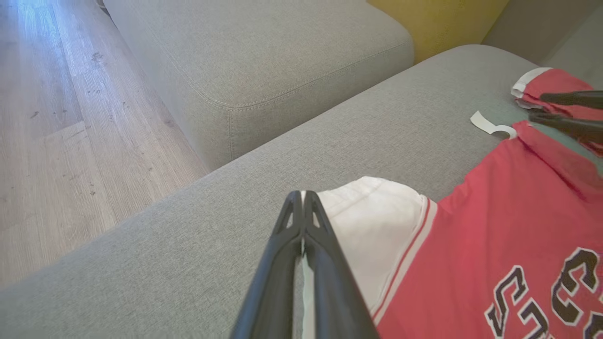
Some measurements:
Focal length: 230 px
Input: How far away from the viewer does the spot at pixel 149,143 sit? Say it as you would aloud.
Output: Seventy-four centimetres.
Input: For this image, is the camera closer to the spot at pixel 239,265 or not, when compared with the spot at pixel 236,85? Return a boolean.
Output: True
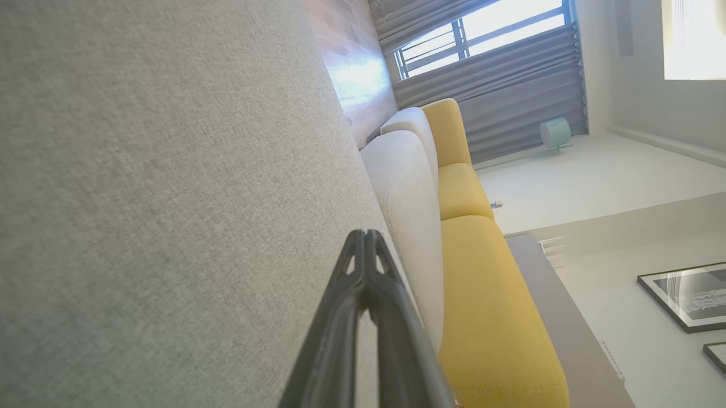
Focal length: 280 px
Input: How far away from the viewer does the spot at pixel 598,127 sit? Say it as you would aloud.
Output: Three hundred six centimetres.
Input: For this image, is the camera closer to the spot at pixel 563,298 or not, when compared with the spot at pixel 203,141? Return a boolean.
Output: False
